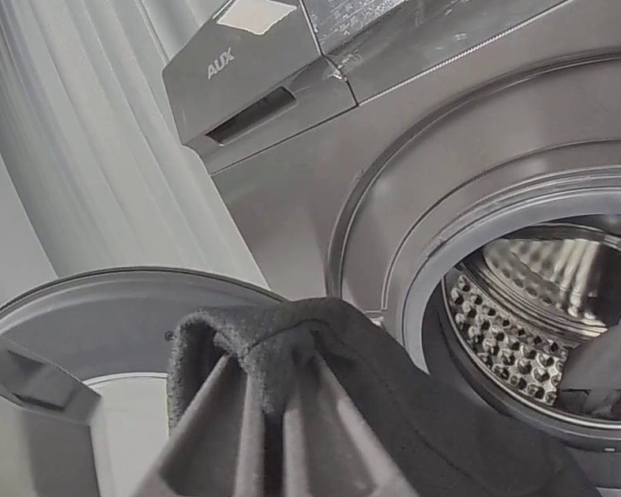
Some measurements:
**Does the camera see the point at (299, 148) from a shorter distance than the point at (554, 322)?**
yes

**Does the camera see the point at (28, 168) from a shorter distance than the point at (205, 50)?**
no

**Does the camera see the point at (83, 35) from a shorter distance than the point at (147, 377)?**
no

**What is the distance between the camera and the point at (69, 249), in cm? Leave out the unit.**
282.0

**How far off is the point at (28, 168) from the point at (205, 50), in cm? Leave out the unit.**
329.9

